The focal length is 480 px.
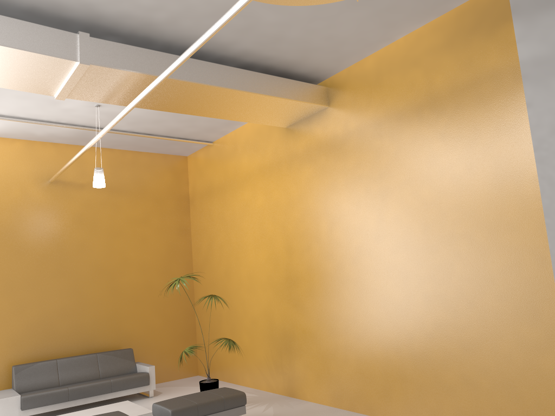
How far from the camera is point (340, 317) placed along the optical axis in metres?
6.43

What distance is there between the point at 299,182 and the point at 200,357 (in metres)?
4.46

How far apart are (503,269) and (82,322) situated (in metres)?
6.91

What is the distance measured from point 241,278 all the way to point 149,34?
451 cm

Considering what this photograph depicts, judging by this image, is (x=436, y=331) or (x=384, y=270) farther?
(x=384, y=270)

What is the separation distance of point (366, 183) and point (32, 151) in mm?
5920

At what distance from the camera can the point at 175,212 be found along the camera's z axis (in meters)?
9.85

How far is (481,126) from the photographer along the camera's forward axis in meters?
4.90

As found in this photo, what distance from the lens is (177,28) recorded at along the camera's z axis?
203 inches

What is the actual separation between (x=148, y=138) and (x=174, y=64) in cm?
464

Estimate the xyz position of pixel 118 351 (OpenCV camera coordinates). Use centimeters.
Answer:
(-277, 251, 837)

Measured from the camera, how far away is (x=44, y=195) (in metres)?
8.41

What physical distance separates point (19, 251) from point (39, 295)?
2.66ft

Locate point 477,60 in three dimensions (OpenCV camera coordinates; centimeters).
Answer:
(206, -152, 496)

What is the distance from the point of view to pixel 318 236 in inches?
269

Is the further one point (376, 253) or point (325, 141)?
point (325, 141)

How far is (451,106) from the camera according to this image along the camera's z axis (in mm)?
5177

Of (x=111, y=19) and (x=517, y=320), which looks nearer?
(x=517, y=320)

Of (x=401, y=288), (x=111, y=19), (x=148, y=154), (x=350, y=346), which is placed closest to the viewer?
(x=111, y=19)

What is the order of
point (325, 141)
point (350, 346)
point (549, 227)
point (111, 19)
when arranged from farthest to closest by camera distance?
point (325, 141) → point (350, 346) → point (111, 19) → point (549, 227)

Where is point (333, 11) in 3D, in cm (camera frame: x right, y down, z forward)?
(59, -207, 507)

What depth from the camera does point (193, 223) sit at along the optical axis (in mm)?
9929

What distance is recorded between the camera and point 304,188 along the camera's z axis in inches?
280
